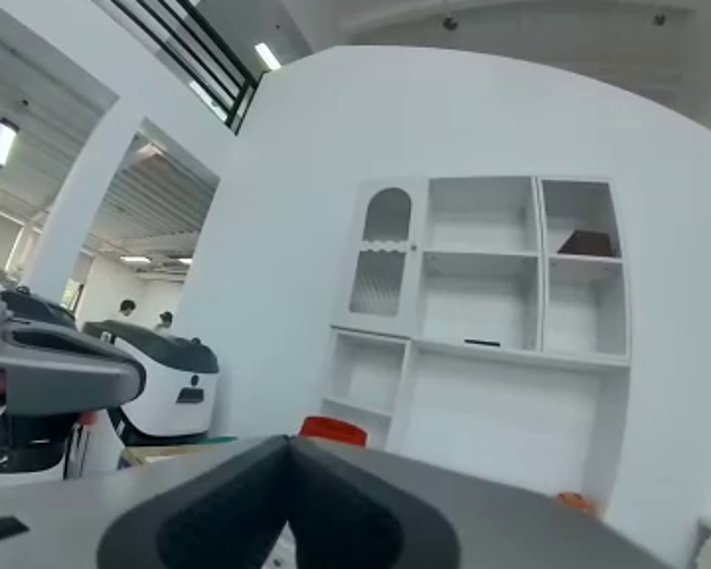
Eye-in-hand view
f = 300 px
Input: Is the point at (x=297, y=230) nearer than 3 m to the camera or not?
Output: Yes
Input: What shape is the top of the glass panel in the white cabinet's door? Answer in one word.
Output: Arched
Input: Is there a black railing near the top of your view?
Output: Yes, at the upper left.
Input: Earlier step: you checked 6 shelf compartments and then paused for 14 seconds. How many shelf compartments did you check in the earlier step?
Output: 6 compartments
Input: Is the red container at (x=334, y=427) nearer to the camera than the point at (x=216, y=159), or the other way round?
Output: The red container at (x=334, y=427)
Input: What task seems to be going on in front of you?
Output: It's unclear, but your gripper is near a surface facing a mostly empty white shelving unit, with no object clearly being held.
